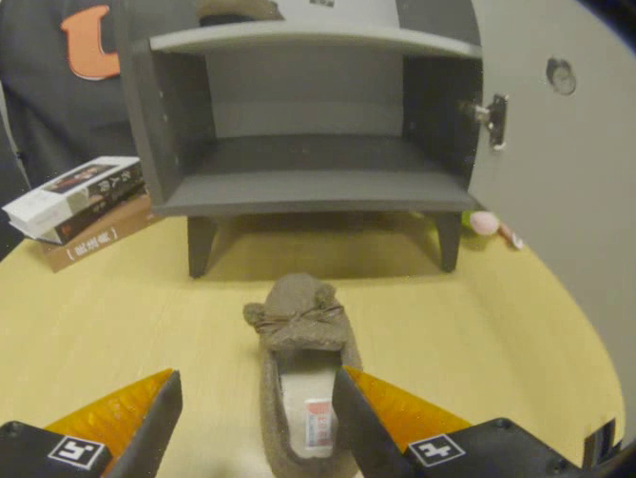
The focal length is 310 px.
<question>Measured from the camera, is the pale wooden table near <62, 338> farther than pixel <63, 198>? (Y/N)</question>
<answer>N</answer>
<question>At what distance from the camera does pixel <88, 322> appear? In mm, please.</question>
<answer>122 mm</answer>
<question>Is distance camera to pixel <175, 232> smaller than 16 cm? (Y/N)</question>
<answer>N</answer>
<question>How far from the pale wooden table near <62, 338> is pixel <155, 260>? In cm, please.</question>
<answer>8 cm</answer>
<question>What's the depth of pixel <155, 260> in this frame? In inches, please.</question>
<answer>7 in</answer>
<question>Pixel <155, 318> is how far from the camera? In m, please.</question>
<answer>0.13 m</answer>
